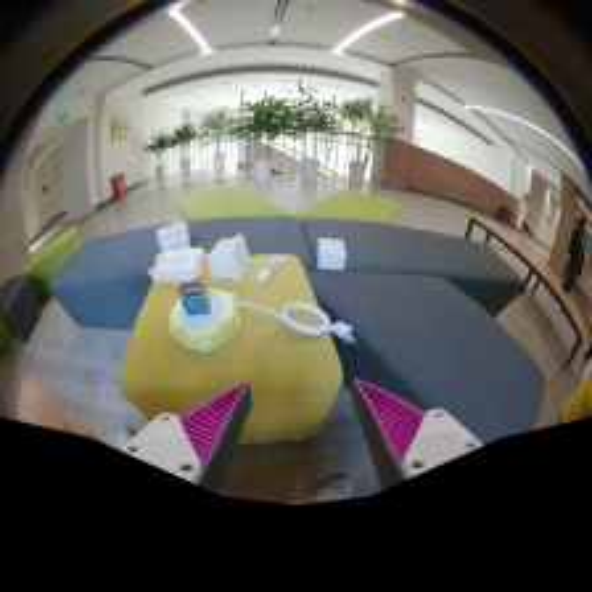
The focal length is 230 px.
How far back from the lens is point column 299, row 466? about 52 centimetres
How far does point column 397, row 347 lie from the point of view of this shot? about 45 centimetres
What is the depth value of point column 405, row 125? about 331 centimetres
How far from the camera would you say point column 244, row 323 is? about 44 centimetres
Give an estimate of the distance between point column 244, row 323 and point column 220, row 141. about 573 centimetres
